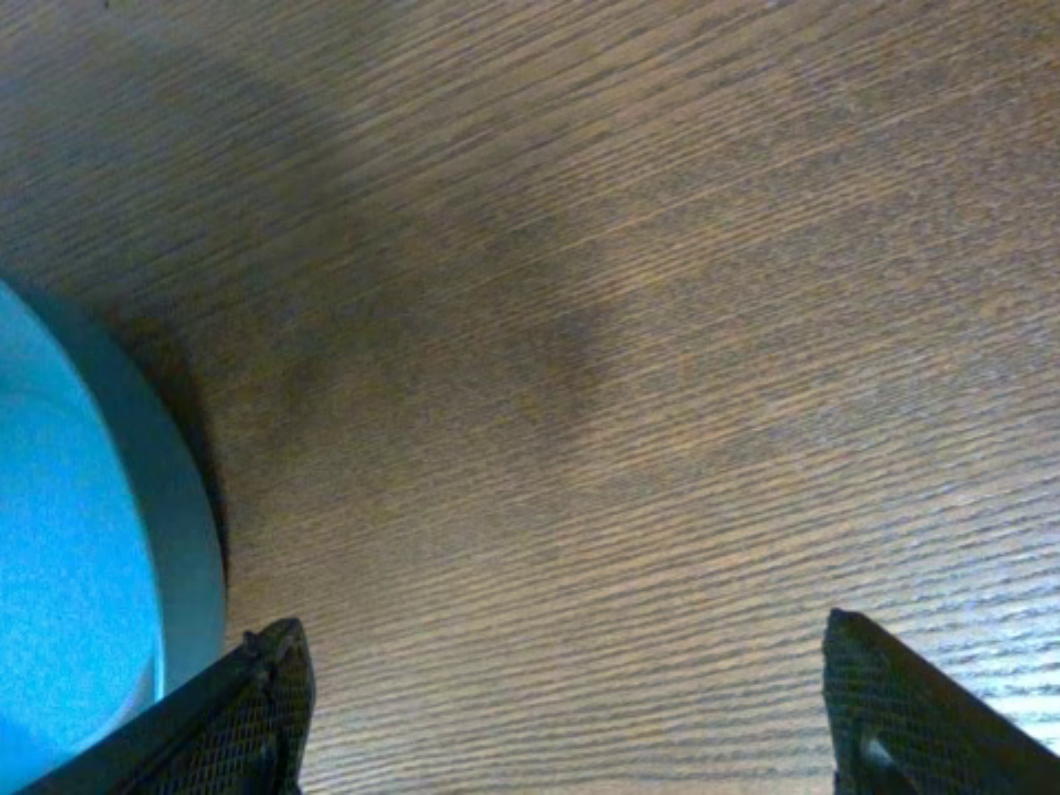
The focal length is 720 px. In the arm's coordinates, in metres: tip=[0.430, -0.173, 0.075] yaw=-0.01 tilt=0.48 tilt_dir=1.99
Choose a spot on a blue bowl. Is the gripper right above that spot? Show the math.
Blue bowl: at (38, 562)
Where the gripper would land: (623, 541)
Offset right in the picture ≈ -0.178 m
Offset up in the picture ≈ -0.016 m
Picture right, in the arm's axes = (cos(yaw), sin(yaw)) = (cos(-0.01), sin(-0.01)) = (1.000, -0.010)
Picture up, in the arm's axes = (-sin(yaw), cos(yaw)) = (0.010, 1.000)
Move = offset right × picture right + offset up × picture up = -0.178 × (1.000, -0.010) + (-0.016) × (0.010, 1.000) = (-0.178, -0.014) m
New position = tip + move = (0.430, -0.173) + (-0.178, -0.014) = (0.252, -0.187) m
Distance to move = √((-0.178)² + (-0.014)²) = 0.179 m
Lined up (within 0.02 m)? 0.179 ≥ 0.02, so no
